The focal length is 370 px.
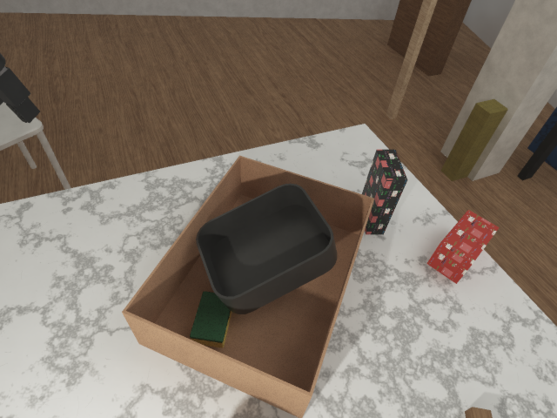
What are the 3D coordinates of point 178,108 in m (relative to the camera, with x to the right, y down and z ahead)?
(-0.663, -0.669, 2.476)

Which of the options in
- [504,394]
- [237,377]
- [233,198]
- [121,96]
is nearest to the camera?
[237,377]

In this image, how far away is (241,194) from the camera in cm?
89.2

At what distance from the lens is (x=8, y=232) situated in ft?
2.564

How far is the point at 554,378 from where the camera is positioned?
25.57 inches

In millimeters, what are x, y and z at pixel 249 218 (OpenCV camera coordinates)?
(-58, 18, 739)

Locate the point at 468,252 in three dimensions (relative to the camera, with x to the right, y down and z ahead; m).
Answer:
(0.372, 0.086, 0.728)

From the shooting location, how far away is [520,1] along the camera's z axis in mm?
1669

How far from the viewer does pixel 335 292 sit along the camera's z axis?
0.732 m

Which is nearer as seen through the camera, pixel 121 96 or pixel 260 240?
pixel 260 240

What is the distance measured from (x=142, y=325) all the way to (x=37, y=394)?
0.207 metres

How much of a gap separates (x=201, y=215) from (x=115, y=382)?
31.1 cm

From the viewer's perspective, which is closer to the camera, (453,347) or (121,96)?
(453,347)

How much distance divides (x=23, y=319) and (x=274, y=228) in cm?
47.7

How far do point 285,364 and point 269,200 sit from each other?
11.71 inches

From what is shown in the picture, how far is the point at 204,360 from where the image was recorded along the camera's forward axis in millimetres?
561

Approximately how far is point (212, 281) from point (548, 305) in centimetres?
169.3

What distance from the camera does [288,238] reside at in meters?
0.714

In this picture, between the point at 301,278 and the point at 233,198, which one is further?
the point at 233,198

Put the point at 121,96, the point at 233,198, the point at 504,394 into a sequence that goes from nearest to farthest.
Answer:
the point at 504,394 < the point at 233,198 < the point at 121,96

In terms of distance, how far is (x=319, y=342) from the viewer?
2.173 feet

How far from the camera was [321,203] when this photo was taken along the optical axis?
80.9 cm

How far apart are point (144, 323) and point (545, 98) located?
2122 millimetres
